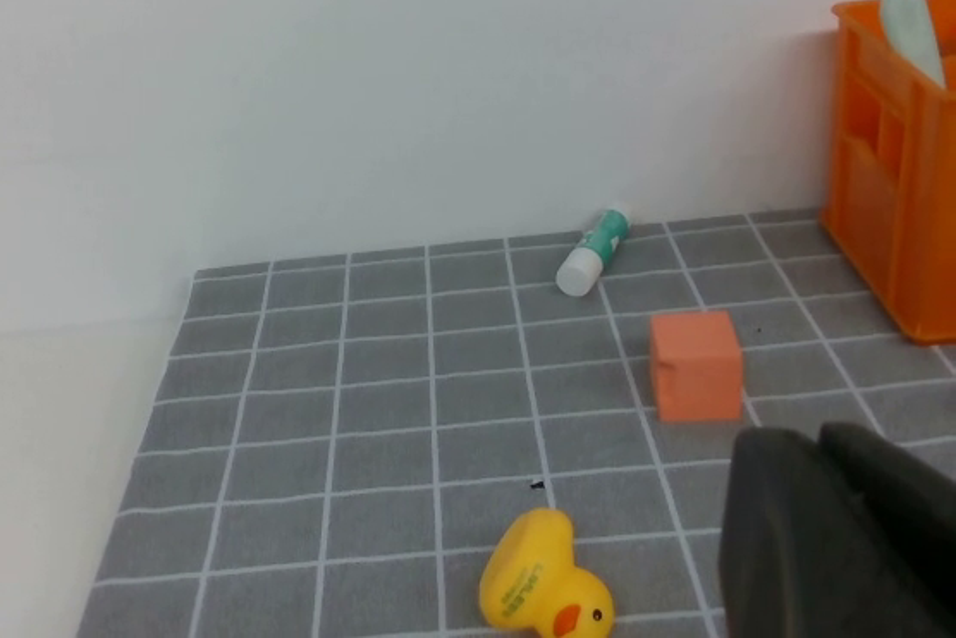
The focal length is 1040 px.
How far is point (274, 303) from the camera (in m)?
0.627
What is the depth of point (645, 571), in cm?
41.1
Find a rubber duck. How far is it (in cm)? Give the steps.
Pixel: (544, 580)
Endpoints: (484, 572), (592, 572)
Size in pixels = 592 - 484 = 108 px
True size: about 4.0 cm
Depth = focal length * true size / size in pixels = 1040 * 4.0 / 108 = 38.5 cm
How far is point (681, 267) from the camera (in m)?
0.605
